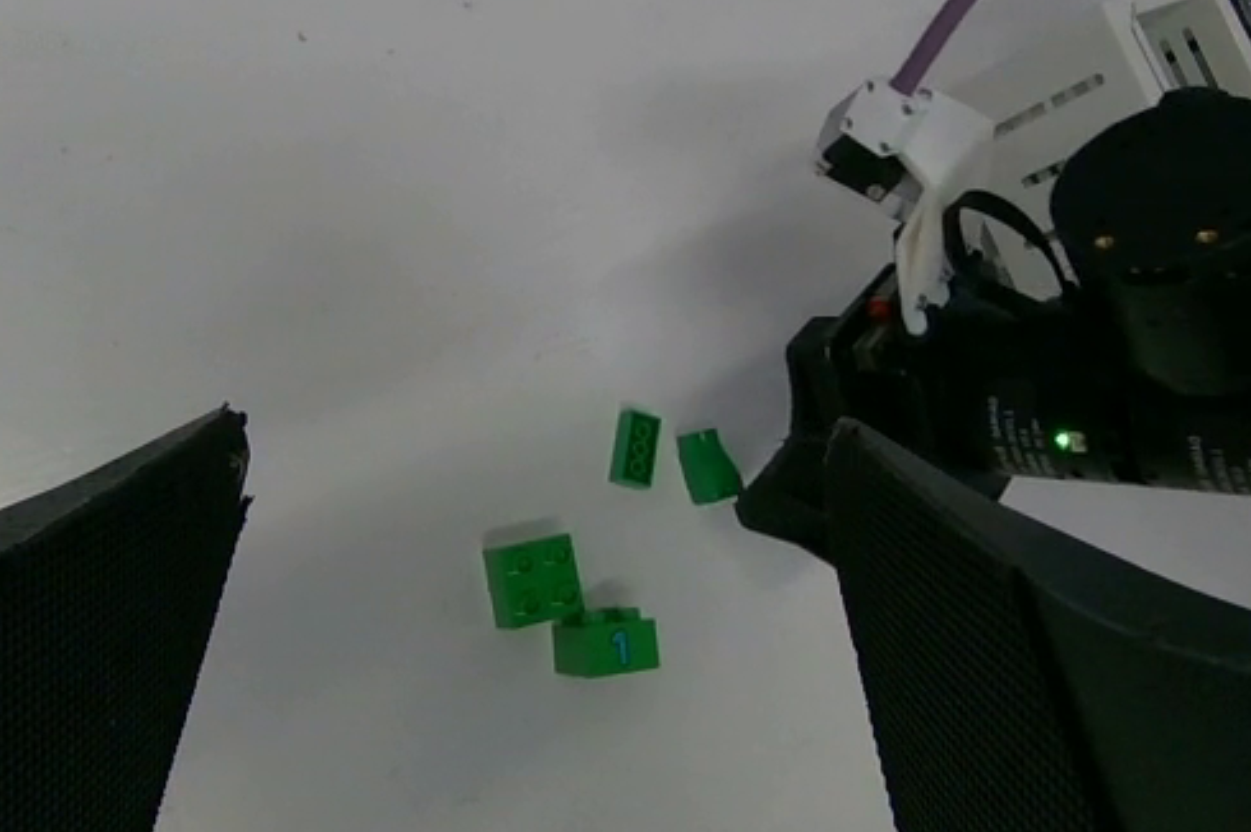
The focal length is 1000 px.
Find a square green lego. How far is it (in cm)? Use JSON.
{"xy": [532, 575], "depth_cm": 39.1}
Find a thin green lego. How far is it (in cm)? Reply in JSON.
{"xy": [639, 427], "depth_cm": 43.8}
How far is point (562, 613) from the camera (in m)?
0.392
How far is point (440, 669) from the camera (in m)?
0.385
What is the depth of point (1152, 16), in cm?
50.1
